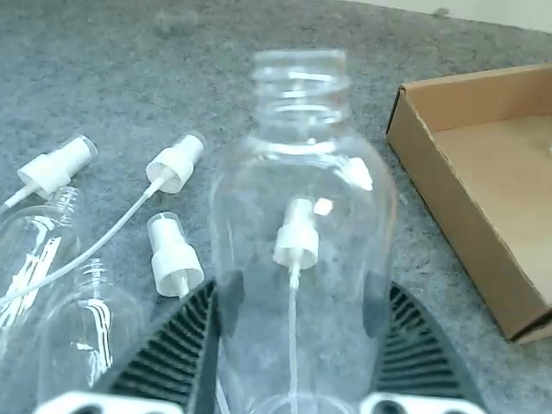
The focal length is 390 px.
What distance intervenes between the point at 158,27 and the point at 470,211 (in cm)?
31.1

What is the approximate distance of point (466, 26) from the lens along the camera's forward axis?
36.4 cm

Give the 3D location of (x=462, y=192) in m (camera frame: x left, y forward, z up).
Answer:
(-0.093, 0.196, 0.007)

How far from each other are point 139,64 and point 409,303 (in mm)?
298

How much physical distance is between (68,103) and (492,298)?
0.301 metres

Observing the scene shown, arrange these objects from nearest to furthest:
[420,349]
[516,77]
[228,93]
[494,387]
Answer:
1. [420,349]
2. [494,387]
3. [516,77]
4. [228,93]

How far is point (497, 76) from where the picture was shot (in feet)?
0.813

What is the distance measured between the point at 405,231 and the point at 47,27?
0.355m

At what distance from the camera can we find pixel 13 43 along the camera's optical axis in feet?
1.128

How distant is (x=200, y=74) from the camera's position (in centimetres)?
31.7

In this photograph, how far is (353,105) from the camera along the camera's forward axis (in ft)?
0.966

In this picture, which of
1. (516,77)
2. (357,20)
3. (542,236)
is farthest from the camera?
(357,20)

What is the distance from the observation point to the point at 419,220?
22.9cm

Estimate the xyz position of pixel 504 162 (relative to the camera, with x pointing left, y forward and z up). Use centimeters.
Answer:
(-14.9, 25.5, 2.9)

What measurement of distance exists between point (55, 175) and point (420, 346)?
216 millimetres

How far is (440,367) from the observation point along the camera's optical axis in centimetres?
8.6

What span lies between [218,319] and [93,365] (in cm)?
9.1

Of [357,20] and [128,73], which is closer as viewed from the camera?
[128,73]

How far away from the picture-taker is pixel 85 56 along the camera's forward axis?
1.089 feet

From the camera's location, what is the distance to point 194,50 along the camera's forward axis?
13.35 inches

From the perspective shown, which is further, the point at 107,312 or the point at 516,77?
the point at 516,77

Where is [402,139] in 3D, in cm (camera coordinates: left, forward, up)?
(-7.9, 24.7, 4.2)

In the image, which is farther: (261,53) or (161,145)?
(261,53)
